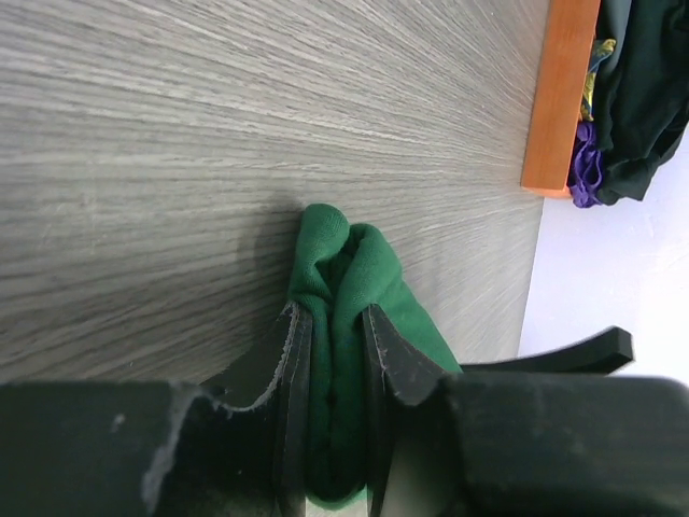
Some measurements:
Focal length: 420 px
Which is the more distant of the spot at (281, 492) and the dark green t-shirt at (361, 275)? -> dark green t-shirt at (361, 275)
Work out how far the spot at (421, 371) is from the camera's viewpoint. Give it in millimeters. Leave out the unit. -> 86
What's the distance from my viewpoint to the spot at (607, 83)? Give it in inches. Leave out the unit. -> 19.2
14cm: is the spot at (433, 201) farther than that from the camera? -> Yes.
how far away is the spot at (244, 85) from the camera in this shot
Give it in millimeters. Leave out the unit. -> 126
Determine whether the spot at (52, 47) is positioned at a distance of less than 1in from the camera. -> No.
